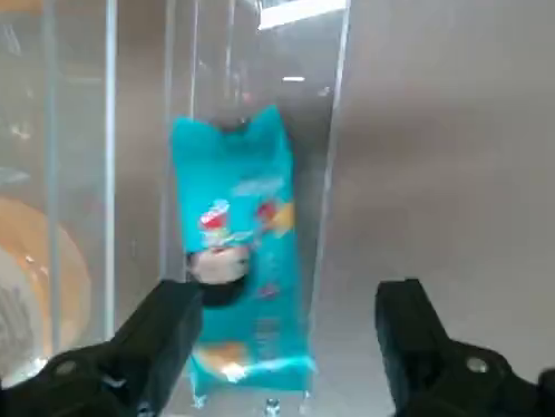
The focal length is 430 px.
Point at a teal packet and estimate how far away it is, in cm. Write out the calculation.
Position in the image: (234, 174)
Edge pixels: (232, 132), (252, 386)
Size in pixels = √((252 − 232)² + (386 − 132)²) = 255 px
Actual size ≈ 11.4 cm
Distance = focal length × actual size / size in pixels = 430 × 11.4 / 255 = 19.2 cm
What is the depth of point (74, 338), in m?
0.15
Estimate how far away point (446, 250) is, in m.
0.22
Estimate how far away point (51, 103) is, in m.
0.22
